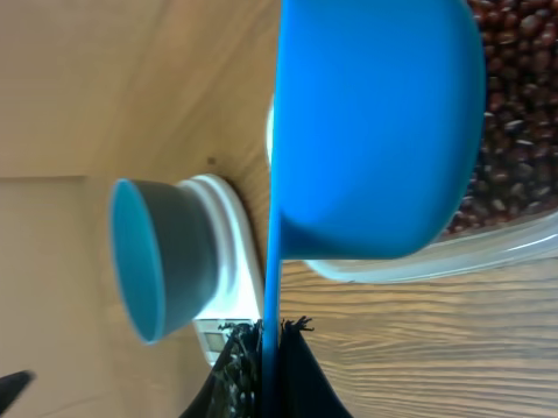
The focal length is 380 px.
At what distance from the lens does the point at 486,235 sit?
13.6 cm

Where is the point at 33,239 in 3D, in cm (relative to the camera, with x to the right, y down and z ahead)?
(-64.5, 8.0, 98.3)

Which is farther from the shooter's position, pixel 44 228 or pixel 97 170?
pixel 44 228

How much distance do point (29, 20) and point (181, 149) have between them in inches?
9.95

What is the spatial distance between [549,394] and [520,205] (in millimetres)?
107

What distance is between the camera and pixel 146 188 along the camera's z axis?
0.35 metres

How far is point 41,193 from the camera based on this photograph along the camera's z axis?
101.0 cm

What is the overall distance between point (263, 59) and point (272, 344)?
0.31 m

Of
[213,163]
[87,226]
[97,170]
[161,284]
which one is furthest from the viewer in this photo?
[87,226]

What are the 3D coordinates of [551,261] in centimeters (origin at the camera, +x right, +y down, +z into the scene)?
(12.8, 2.5, 17.7)

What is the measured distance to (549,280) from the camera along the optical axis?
0.586 ft

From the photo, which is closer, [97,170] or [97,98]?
[97,98]

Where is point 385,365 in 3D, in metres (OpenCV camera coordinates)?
(0.074, 0.110, 0.266)

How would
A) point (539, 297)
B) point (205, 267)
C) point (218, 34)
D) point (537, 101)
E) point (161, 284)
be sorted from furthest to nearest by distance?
1. point (218, 34)
2. point (205, 267)
3. point (161, 284)
4. point (539, 297)
5. point (537, 101)

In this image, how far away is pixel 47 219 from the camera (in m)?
1.01

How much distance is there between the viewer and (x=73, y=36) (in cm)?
52.9

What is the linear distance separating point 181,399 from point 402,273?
0.58m

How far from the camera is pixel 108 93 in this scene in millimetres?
688

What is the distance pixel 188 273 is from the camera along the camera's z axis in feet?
1.09

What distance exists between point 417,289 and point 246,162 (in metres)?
0.21

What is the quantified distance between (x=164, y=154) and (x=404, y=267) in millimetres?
471

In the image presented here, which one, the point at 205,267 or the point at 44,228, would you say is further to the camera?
the point at 44,228

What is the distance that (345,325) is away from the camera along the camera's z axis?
29.2cm
